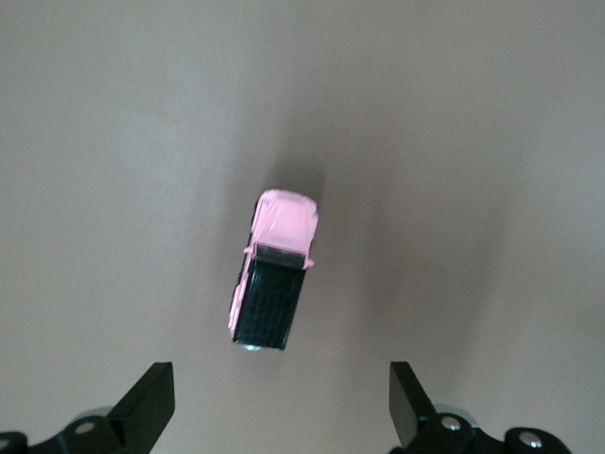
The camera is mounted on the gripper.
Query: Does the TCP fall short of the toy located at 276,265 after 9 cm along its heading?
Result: Yes
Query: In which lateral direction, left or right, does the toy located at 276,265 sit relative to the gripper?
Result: Left
